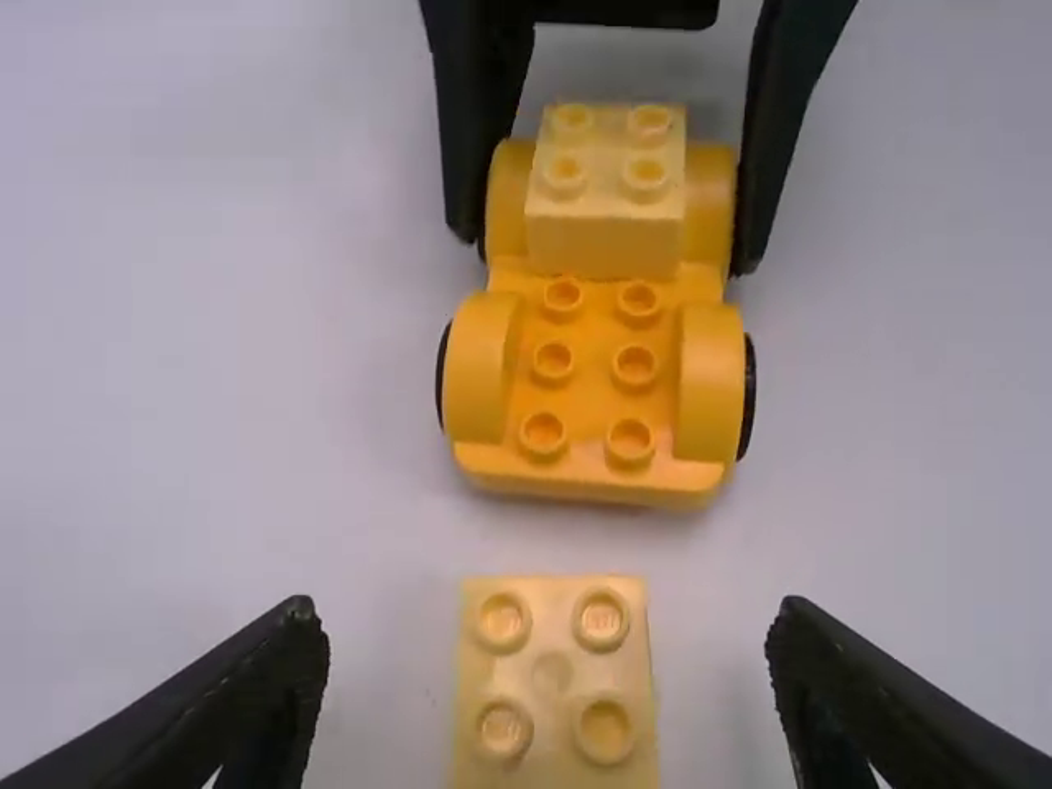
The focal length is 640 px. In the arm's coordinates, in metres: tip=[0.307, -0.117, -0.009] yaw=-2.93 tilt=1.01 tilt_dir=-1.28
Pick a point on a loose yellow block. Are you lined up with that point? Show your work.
Loose yellow block: pixel (553, 676)
Where the gripper would land if it went straight down: (552, 647)
Gap right in the picture ≈ 0.000 m
Gap up in the picture ≈ -0.005 m
Picture right, in the arm's axes = (cos(yaw), sin(yaw)) = (cos(-2.93), sin(-2.93)) = (-0.978, -0.210)
Picture up, in the arm's axes = (-sin(yaw), cos(yaw)) = (0.210, -0.978)
Move = gap right × picture right + gap up × picture up = 0.000 × (-0.978, -0.210) + (-0.005) × (0.210, -0.978) = (-0.001, 0.005) m
New position = tip + move = (0.307, -0.117) + (-0.001, 0.005) = (0.306, -0.112) m
Length of the move = √((-0.001)² + 0.005²) = 0.005 m
Lined up (within 0.02 m)? 0.005 < 0.02, so yes
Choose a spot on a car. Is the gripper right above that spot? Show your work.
Car: pixel (592, 470)
Where the gripper would land if it went straight down: (552, 647)
Gap right in the picture ≈ 0.008 m
Gap up in the picture ≈ 0.031 m
Picture right, in the arm's axes = (cos(yaw), sin(yaw)) = (cos(-2.93), sin(-2.93)) = (-0.978, -0.210)
Picture up, in the arm's axes = (-sin(yaw), cos(yaw)) = (0.210, -0.978)
Move = gap right × picture right + gap up × picture up = 0.008 × (-0.978, -0.210) + 0.031 × (0.210, -0.978) = (-0.001, -0.032) m
New position = tip + move = (0.307, -0.117) + (-0.001, -0.032) = (0.306, -0.149) m
Length of the move = √((-0.001)² + (-0.032)²) = 0.032 m
Lined up (within 0.02 m)? 0.032 ≥ 0.02, so no
